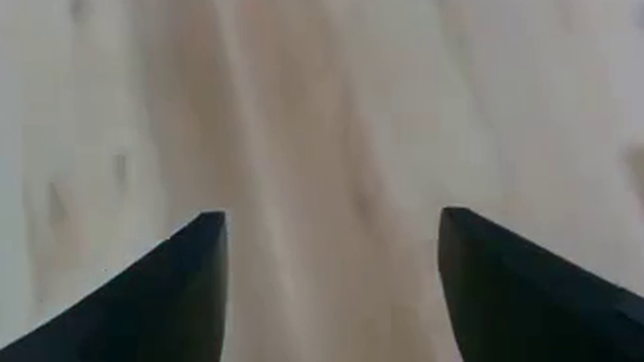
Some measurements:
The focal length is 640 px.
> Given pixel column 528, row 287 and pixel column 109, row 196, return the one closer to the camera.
Pixel column 528, row 287
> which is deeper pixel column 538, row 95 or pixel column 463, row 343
Pixel column 538, row 95
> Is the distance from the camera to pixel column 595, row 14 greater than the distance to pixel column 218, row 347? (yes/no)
Yes
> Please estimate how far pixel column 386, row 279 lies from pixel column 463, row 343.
12.9 centimetres
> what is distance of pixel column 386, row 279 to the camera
22.8 centimetres
